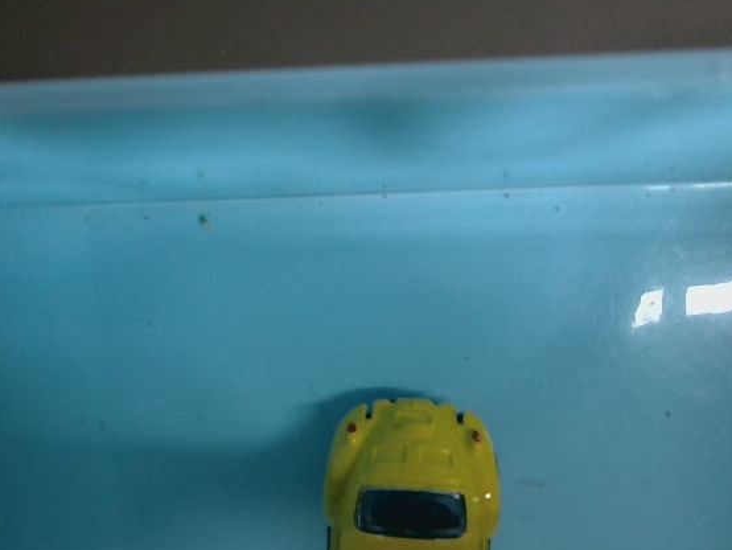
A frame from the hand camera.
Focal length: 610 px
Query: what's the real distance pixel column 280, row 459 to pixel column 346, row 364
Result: 3.6cm
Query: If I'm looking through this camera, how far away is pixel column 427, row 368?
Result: 18.2cm
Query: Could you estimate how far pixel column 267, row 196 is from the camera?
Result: 18.0cm
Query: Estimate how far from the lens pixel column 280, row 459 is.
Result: 18.5cm
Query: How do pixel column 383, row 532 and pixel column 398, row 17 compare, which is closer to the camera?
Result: Pixel column 383, row 532
